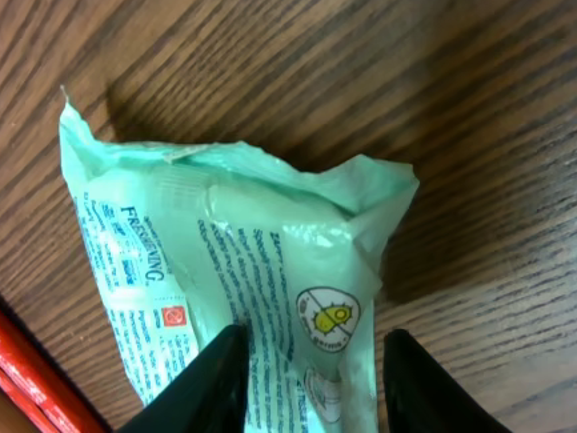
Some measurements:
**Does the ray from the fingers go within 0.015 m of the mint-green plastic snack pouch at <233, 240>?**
No

